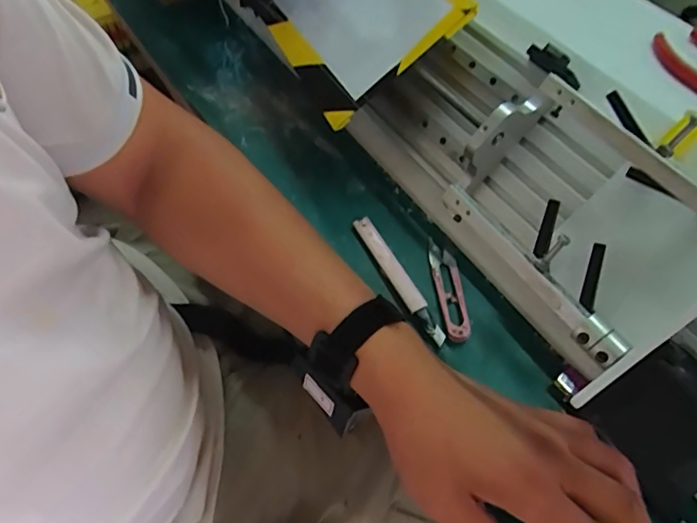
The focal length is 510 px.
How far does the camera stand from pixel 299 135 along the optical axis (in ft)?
1.736

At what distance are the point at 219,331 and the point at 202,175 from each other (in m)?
0.225

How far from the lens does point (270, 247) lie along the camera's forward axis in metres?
0.351

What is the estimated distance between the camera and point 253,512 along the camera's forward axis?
1.568 feet

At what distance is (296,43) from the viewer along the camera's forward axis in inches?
18.88

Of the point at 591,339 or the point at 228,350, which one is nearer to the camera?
the point at 591,339

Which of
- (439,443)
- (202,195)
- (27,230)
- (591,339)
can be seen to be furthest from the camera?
(202,195)

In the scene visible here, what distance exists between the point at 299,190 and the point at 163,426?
24.1 centimetres

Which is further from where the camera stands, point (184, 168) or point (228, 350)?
point (228, 350)

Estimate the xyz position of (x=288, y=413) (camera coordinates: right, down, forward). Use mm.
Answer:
(-63, 159, 531)

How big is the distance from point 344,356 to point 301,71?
280mm

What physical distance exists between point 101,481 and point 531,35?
0.433 metres

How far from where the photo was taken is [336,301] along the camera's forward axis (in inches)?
13.66

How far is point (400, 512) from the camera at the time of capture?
102.2 cm

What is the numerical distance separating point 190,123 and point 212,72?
0.236 meters

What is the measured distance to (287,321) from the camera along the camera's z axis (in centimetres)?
36.6

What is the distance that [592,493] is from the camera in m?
0.295

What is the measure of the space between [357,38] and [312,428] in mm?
379

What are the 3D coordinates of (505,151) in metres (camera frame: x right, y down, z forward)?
(0.126, -0.089, 0.410)

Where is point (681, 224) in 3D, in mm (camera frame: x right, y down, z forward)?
(208, -23, 319)

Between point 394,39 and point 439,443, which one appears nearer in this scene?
point 439,443

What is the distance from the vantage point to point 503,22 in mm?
425

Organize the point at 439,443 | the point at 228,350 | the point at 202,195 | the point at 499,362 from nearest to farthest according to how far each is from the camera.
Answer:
the point at 439,443 → the point at 202,195 → the point at 499,362 → the point at 228,350
